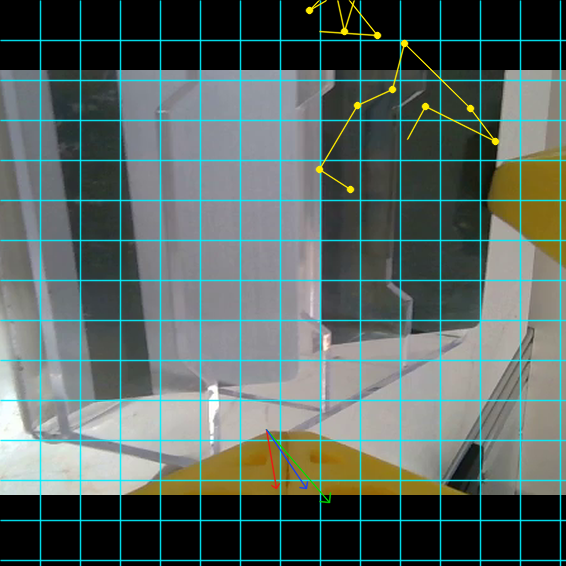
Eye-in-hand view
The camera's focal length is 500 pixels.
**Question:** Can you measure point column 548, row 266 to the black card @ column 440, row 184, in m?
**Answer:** 0.497

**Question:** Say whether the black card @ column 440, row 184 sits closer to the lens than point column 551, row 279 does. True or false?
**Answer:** true

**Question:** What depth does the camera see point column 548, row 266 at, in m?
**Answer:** 0.565

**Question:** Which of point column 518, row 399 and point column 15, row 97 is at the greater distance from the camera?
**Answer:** point column 518, row 399

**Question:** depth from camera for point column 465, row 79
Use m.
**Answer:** 0.133

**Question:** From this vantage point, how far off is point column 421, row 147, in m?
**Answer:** 0.134

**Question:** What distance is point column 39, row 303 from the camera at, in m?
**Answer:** 0.116

